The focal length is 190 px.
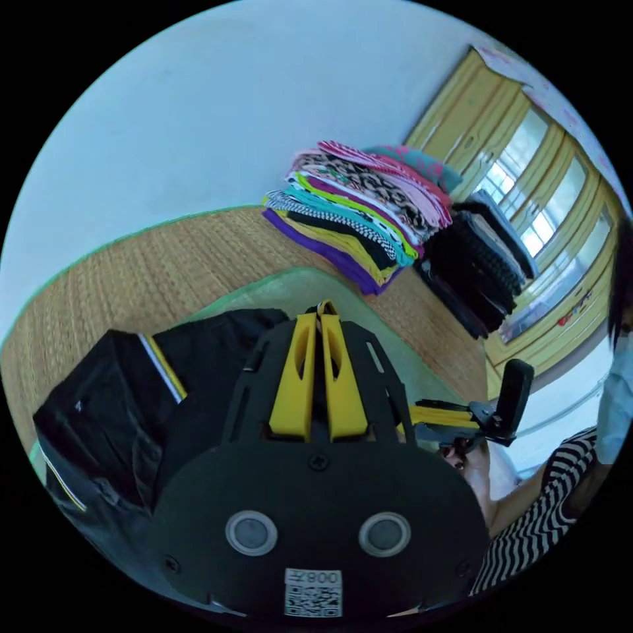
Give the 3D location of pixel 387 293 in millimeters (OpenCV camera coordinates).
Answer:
(187, -78, 496)

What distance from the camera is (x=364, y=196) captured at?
32.4cm

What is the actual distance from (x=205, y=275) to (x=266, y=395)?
0.964ft

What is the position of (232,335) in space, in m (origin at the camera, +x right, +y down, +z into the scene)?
(-0.120, 0.019, 0.236)

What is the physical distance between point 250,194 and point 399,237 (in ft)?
1.34

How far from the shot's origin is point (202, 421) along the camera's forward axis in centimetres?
16.8

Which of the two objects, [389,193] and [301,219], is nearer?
[389,193]

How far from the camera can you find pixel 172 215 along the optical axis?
291 mm

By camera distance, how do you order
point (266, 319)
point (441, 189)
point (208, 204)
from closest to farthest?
1. point (266, 319)
2. point (208, 204)
3. point (441, 189)

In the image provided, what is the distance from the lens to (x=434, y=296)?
25.82 inches

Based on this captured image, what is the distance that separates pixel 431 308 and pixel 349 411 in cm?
64.8

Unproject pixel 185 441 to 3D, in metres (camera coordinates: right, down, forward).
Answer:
(-0.151, 0.134, 0.147)

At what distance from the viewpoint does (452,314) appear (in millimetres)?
653

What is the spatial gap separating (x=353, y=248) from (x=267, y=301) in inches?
8.38

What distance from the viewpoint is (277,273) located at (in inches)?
13.85

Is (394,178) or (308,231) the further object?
(308,231)

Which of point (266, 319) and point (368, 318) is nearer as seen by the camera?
point (266, 319)

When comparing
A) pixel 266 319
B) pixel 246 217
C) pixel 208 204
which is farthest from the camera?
pixel 246 217

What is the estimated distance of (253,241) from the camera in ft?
1.25

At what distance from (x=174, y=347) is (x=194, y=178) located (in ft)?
1.17

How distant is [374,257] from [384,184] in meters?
0.15

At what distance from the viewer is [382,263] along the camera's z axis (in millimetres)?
355

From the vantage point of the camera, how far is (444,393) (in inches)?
14.86
